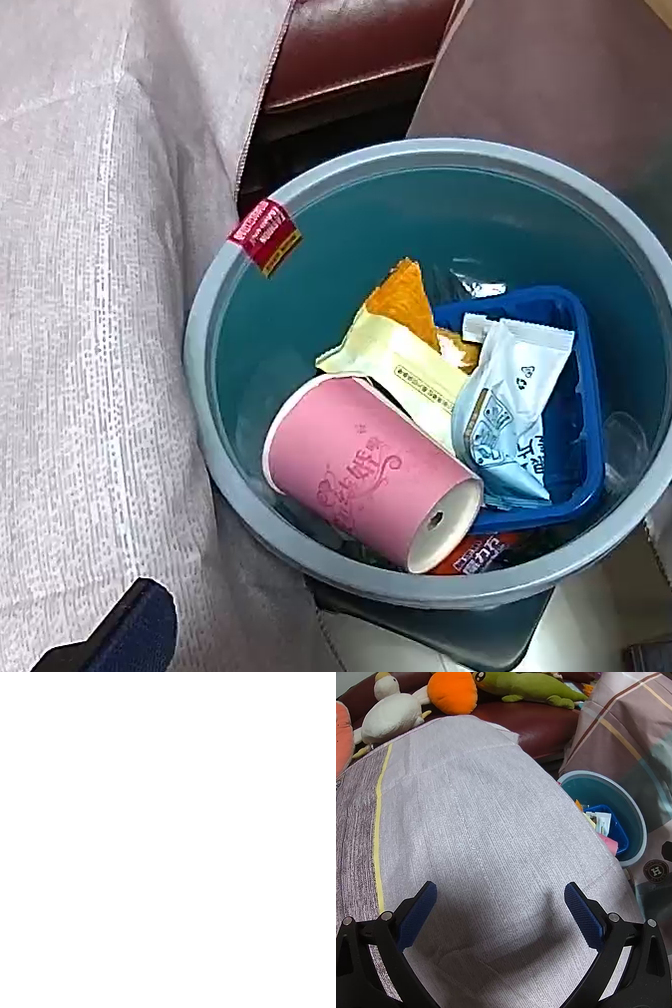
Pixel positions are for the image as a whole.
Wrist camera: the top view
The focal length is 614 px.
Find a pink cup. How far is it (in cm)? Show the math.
Pixel: (366, 472)
Opposite edges: (281, 410), (468, 530)
Span in the image = √((468 - 281)² + (530 - 410)²) = 222 px
True span ≈ 10.1 cm
Depth = focal length × true span / span in the image = 614 × 10.1 / 222 = 27.9 cm
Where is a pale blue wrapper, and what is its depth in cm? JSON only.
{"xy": [516, 397], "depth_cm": 32.4}
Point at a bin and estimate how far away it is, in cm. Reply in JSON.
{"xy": [227, 447], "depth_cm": 24.8}
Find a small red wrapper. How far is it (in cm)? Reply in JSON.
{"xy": [265, 236], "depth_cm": 29.3}
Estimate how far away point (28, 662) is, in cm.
15.0
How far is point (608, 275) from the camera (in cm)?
30.7
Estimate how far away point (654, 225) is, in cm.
29.2
